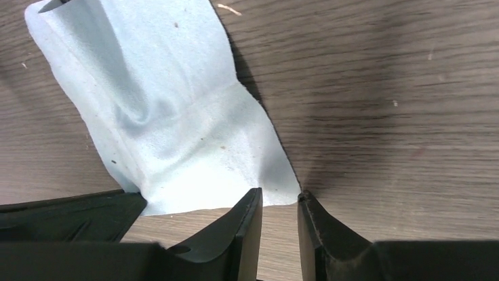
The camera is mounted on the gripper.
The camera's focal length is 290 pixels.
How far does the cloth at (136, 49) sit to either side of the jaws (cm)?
Should be 6.4 centimetres left.
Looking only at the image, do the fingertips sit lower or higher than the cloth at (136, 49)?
The fingertips are lower in the image.
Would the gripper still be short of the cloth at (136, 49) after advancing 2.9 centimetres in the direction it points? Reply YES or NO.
YES
